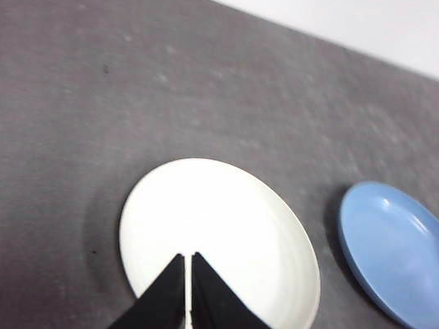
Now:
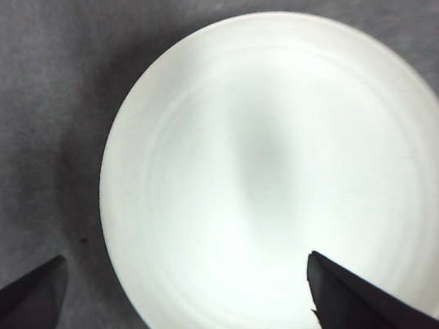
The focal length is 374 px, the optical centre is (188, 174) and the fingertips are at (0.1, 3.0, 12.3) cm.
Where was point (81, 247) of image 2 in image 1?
[91, 255]
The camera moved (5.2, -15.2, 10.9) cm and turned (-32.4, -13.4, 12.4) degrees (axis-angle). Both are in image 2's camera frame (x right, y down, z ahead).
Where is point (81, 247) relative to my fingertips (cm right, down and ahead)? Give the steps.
Same point in image 1: (91, 255)
Lens distortion: small
Corrected for the turn = (91, 255) rotated by (32.4, 13.4, -12.4) degrees = (177, 48)
Parallax in y = 48 - 247 = -199 px
Pixels from centre = 48 - 174 = -126 px
Depth = (focal length · move down - pixels from centre · move ahead) / parallax = (374 · (-15.2) - (-126) · 10.9) / (-199) = (-5684.8 - (-1373.4)) / (-199) = -4311.4 / (-199) = 21.7 cm
Right of the camera = (x - centre x) · depth / focal length = (81 - 188) · 21.7 / 374 = -6.2 cm
Down from the camera = (y - centre y) · depth / focal length = (247 - 174) · 21.7 / 374 = 4.2 cm
From the fingertips = (right, down, depth) - fingertips = (-6.2, 4.2, 21.7) - (0.1, 3.0, 12.3) = (-6.3, 1.2, 9.4) cm
Would closing now pinch that exact spot? no
